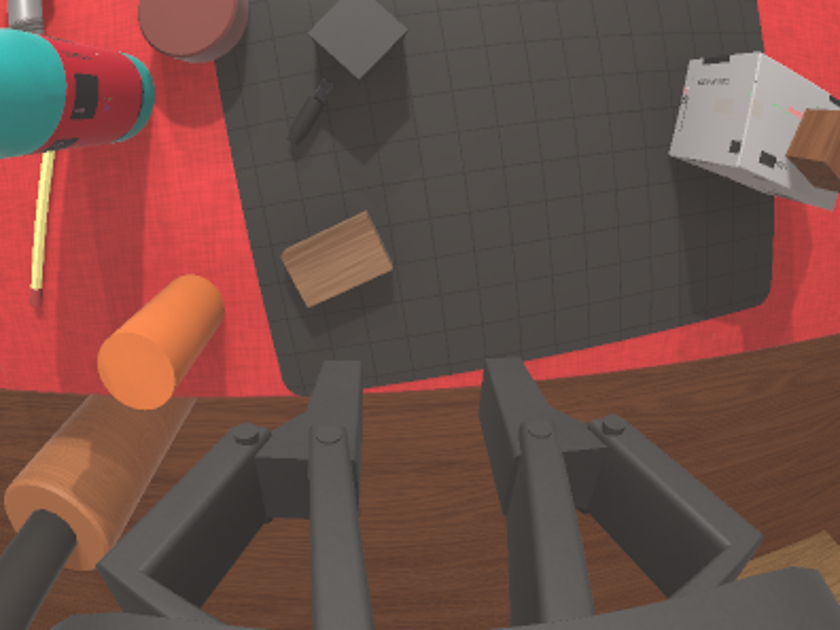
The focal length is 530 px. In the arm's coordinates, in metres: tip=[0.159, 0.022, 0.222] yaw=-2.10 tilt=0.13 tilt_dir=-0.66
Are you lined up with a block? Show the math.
Block: pixel (336, 259)
Where the gripper would land: (393, 242)
Offset right in the image ~ -0.028 m
Offset up in the image ~ -0.005 m
Image right, in the arm's axes = (cos(yaw), sin(yaw)) = (cos(-2.10), sin(-2.10)) = (-0.505, -0.863)
Image up, in the arm's axes = (-sin(yaw), cos(yaw)) = (0.863, -0.505)
Move = offset right * image right + offset up * image up = -0.028 * (-0.505, -0.863) + (-0.005) * (0.863, -0.505) = (0.010, 0.027) m
Target = tip + move = (0.159, 0.022) + (0.010, 0.027) = (0.169, 0.049) m
Distance to move = sqrt(0.010**2 + 0.027**2) = 0.029 m
Lined up (within 0.02 m)? 0.029 >= 0.02, so no
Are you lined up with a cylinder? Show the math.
Cylinder: pixel (160, 342)
Where the gripper would land: (393, 242)
Offset right in the image ~ -0.096 m
Offset up in the image ~ -0.022 m
Image right, in the arm's axes = (cos(yaw), sin(yaw)) = (cos(-2.10), sin(-2.10)) = (-0.505, -0.863)
Image up, in the arm's axes = (-sin(yaw), cos(yaw)) = (0.863, -0.505)
Move = offset right * image right + offset up * image up = -0.096 * (-0.505, -0.863) + (-0.022) * (0.863, -0.505) = (0.029, 0.094) m
Target = tip + move = (0.159, 0.022) + (0.029, 0.094) = (0.188, 0.116) m
Distance to move = sqrt(0.029**2 + 0.094**2) = 0.098 m
Lined up (within 0.02 m)? 0.098 >= 0.02, so no
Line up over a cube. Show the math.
Cube: pixel (357, 35)
Where the gripper would land: (393, 242)
Offset right in the image ~ -0.017 m
Offset up in the image ~ 0.099 m
Image right, in the arm's axes = (cos(yaw), sin(yaw)) = (cos(-2.10), sin(-2.10)) = (-0.505, -0.863)
Image up, in the arm's axes = (-sin(yaw), cos(yaw)) = (0.863, -0.505)
Move = offset right * image right + offset up * image up = -0.017 * (-0.505, -0.863) + 0.099 * (0.863, -0.505) = (0.094, -0.035) m
Target = tip + move = (0.159, 0.022) + (0.094, -0.035) = (0.253, -0.013) m
Distance to move = sqrt(0.094**2 + (-0.035)**2) = 0.100 m
Lined up to begin with (within 0.02 m)? 0.100 >= 0.02, so no
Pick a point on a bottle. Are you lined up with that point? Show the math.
Bottle: pixel (13, 94)
Where the gripper would land: (393, 242)
Offset right in the image ~ -0.127 m
Offset up in the image ~ 0.078 m
Image right, in the arm's axes = (cos(yaw), sin(yaw)) = (cos(-2.10), sin(-2.10)) = (-0.505, -0.863)
Image up, in the arm's axes = (-sin(yaw), cos(yaw)) = (0.863, -0.505)
Move = offset right * image right + offset up * image up = -0.127 * (-0.505, -0.863) + 0.078 * (0.863, -0.505) = (0.131, 0.070) m
Target = tip + move = (0.159, 0.022) + (0.131, 0.070) = (0.290, 0.092) m
Distance to move = sqrt(0.131**2 + 0.070**2) = 0.149 m
Lined up (within 0.02 m)? 0.149 >= 0.02, so no
